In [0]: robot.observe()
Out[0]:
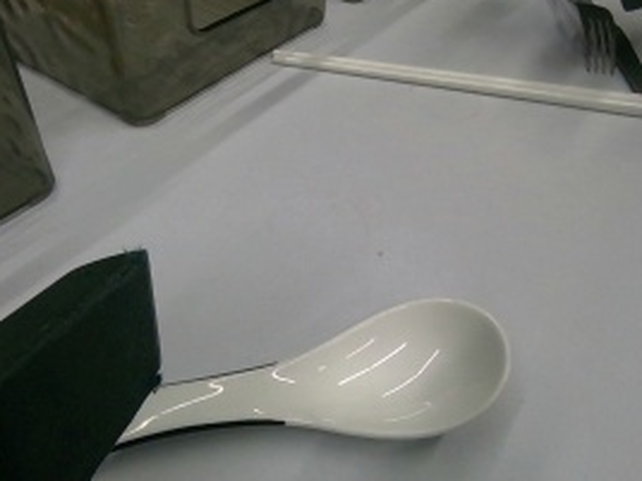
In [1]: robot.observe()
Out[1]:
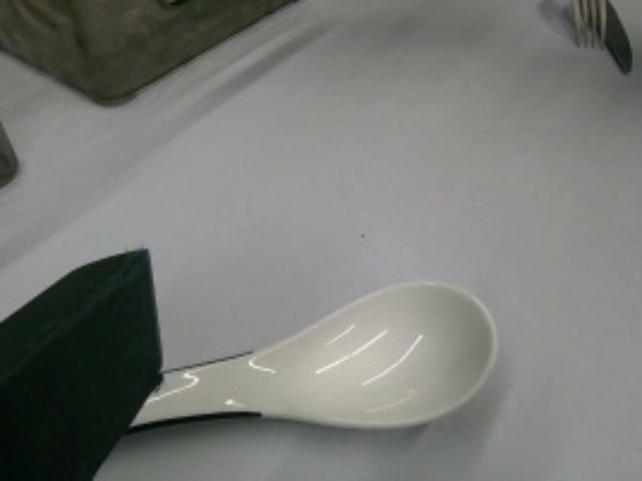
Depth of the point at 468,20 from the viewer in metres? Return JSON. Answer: {"value_m": 0.315}
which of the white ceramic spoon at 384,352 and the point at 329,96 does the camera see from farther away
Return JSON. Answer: {"value": "point at 329,96"}
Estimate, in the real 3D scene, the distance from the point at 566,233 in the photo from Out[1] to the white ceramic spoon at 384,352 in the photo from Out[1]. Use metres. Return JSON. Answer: {"value_m": 0.098}
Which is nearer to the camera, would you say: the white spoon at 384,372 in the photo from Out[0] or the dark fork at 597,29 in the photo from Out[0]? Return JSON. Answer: {"value": "white spoon"}
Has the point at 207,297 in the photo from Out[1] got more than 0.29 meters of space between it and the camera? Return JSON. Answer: {"value": false}
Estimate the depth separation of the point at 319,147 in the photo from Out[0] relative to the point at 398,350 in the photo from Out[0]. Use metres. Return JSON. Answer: {"value_m": 0.072}
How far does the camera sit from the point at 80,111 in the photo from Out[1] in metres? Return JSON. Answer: {"value_m": 0.228}
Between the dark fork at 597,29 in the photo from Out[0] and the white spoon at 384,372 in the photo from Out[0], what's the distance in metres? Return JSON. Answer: {"value_m": 0.285}
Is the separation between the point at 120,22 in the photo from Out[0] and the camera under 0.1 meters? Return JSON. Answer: {"value": false}
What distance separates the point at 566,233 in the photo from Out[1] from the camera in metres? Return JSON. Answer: {"value_m": 0.204}
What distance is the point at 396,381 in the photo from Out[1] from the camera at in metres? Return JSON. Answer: {"value_m": 0.158}
